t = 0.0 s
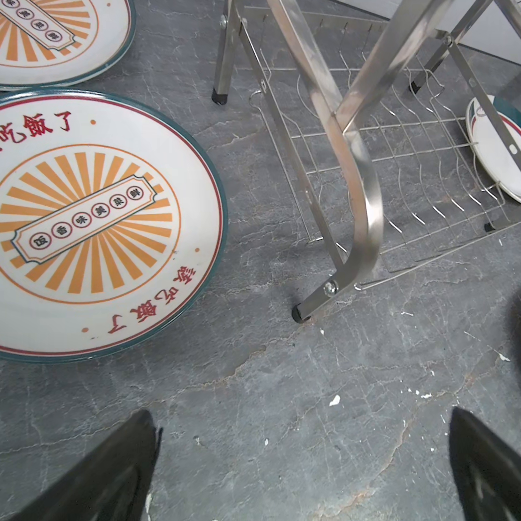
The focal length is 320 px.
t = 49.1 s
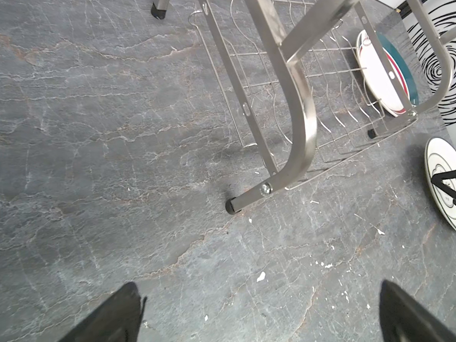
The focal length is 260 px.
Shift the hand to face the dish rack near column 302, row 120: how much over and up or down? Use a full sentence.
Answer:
The alignment correction needed for the dish rack near column 302, row 120 in the gripper frame is 27 millimeters right and 29 millimeters up.
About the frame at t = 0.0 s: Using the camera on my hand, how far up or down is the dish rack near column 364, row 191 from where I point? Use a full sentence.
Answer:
On the wrist cam picture, the dish rack near column 364, row 191 is away from where the fingers aim, vertically, by 36 millimeters up.
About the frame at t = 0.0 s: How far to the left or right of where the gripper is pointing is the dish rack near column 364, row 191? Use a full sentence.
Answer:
Measured sideways from the fingers, the position of the dish rack near column 364, row 191 is 33 millimeters right.
